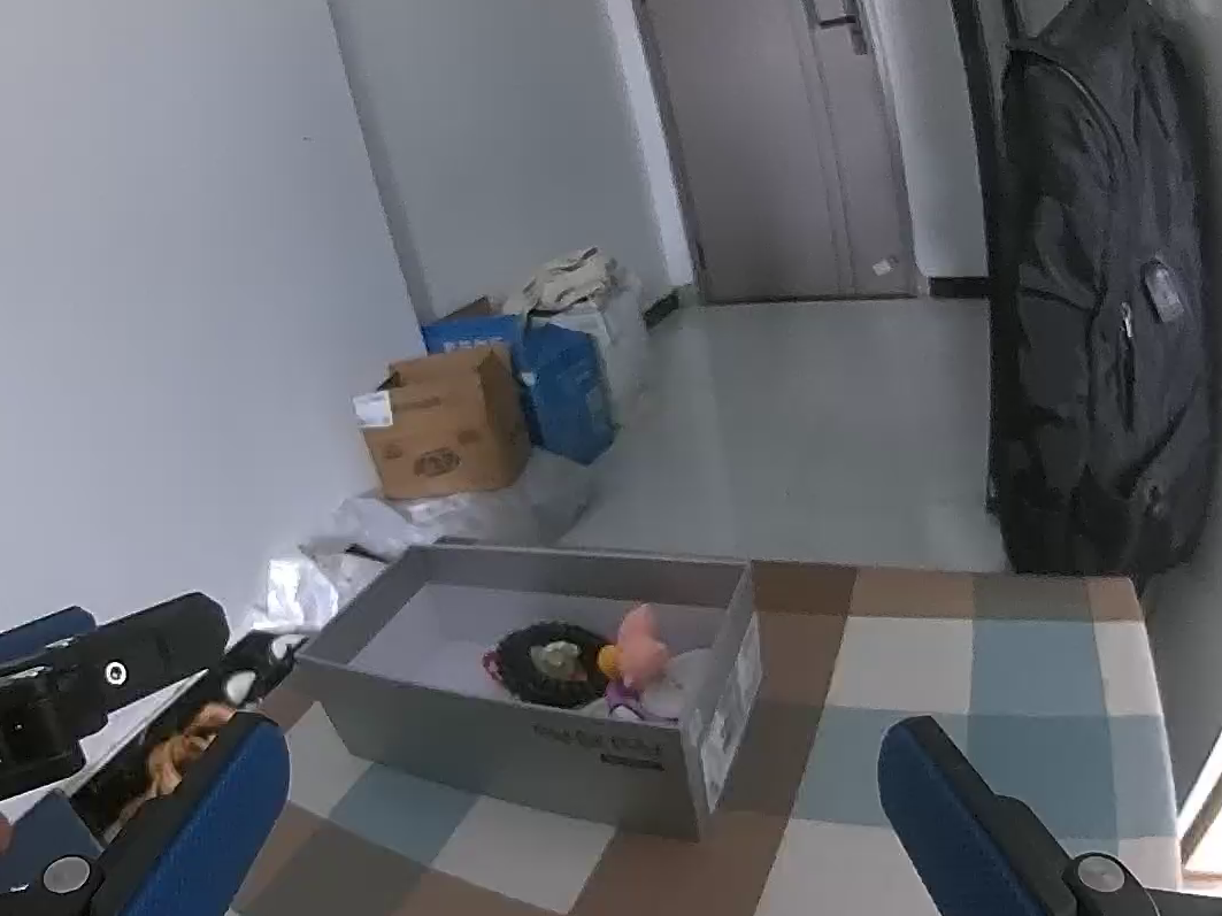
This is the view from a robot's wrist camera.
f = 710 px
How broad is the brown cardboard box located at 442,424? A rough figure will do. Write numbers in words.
Twenty-nine centimetres.
